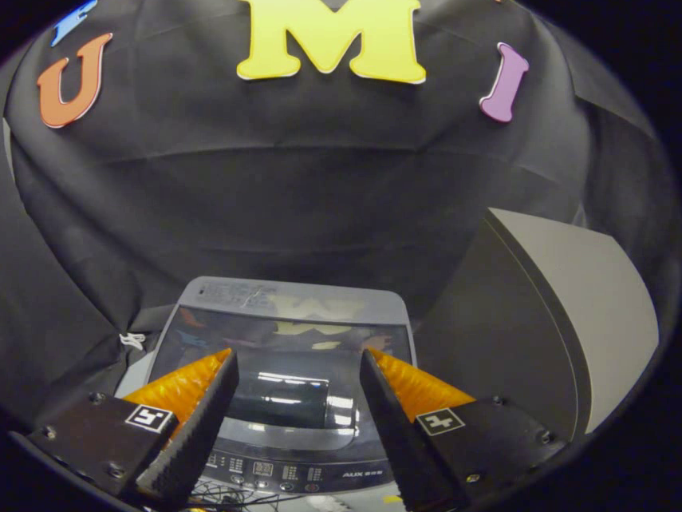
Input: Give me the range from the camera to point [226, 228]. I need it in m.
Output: I'd estimate 0.598 m.
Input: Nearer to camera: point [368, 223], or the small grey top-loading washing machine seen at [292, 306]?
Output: The small grey top-loading washing machine seen at [292, 306] is nearer.
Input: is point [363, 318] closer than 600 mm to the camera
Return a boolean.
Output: True
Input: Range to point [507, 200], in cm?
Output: Roughly 62.7 cm from the viewpoint.
